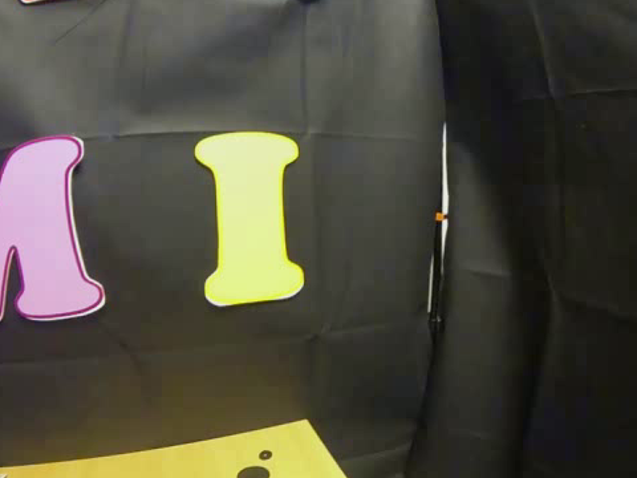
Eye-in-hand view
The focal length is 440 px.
**Question:** Along the viewing direction, how far away is the black cloth wall @ x=591, y=310 (centimeters)? Return JSON.
**Answer:** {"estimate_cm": 57.2}

**Question:** Distance of the point at x=149, y=470 from the lens (centimeters)? Return JSON.
**Answer:** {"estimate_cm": 59.6}

**Question:** what is distance of the point at x=608, y=389 to the camera
(in centimeters) Return JSON.
**Answer:** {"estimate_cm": 52.0}

**Question:** Quick one: depth of the point at x=177, y=73 (centimeters)? Return JSON.
**Answer:** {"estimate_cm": 65.0}

**Question:** Work out how far the black cloth wall @ x=591, y=310 is from the point at x=608, y=389. (in centimeters) Return JSON.
**Answer:** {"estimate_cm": 14.9}

**Question:** I'd like the distance from the camera to the point at x=162, y=474. (in centimeters) Return JSON.
**Answer:** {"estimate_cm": 58.6}

**Question:** Has the point at x=16, y=76 got more than 24 centimeters of space between it and the camera? Return JSON.
**Answer:** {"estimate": true}

